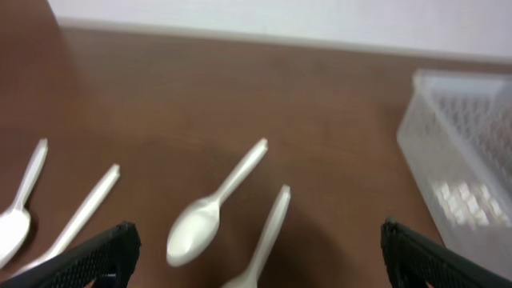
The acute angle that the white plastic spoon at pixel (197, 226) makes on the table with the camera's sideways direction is 66 deg.
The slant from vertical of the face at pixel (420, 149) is 8 deg.
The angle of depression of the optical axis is 44 deg.
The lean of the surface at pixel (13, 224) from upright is 84 deg.
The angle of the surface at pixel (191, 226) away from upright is 85 deg.
